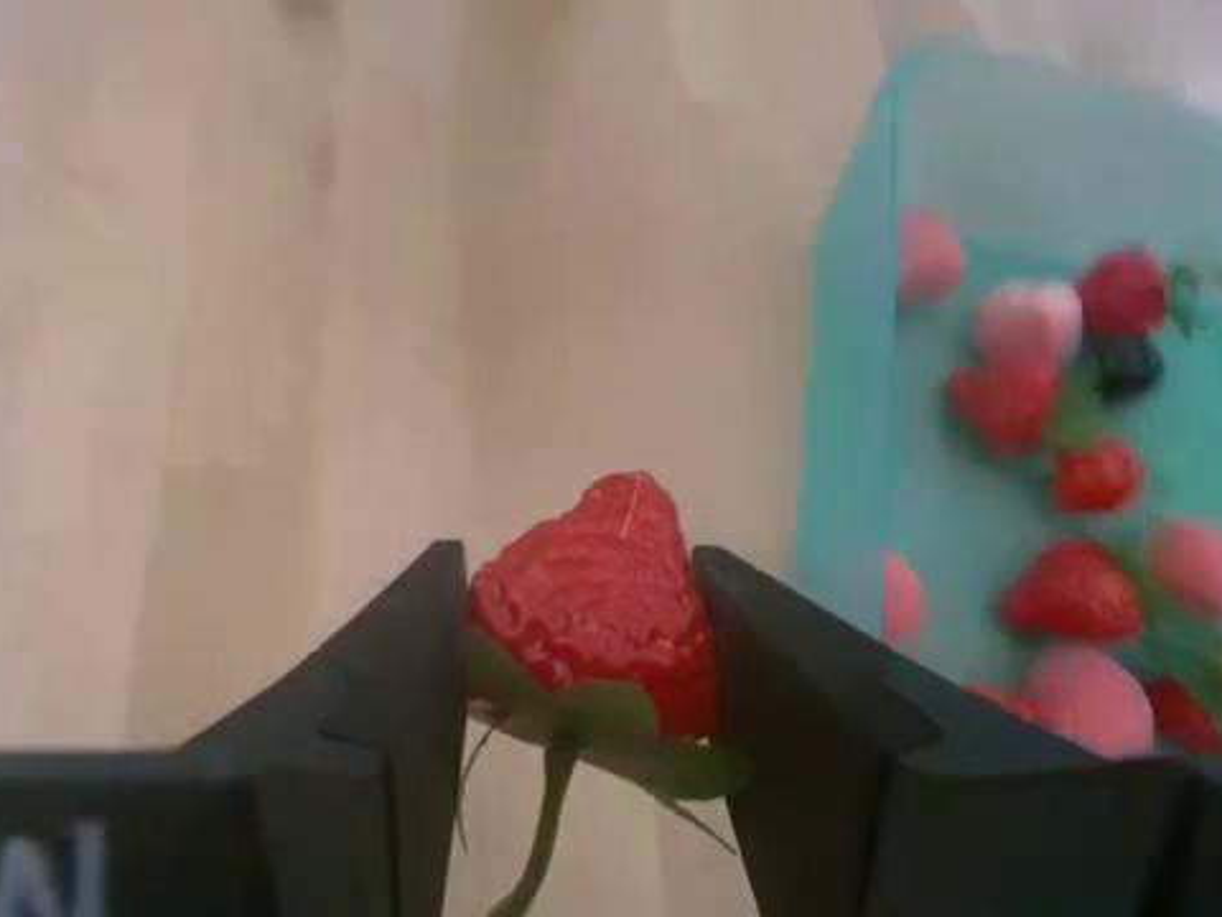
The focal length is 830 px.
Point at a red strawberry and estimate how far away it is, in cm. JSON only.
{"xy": [1075, 597], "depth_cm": 23.9}
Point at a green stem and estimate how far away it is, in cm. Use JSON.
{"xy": [566, 750], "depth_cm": 9.0}
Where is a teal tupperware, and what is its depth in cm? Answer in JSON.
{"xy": [1067, 166], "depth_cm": 29.0}
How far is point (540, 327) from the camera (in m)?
0.275
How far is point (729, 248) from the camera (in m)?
0.297
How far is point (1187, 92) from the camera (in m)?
0.358
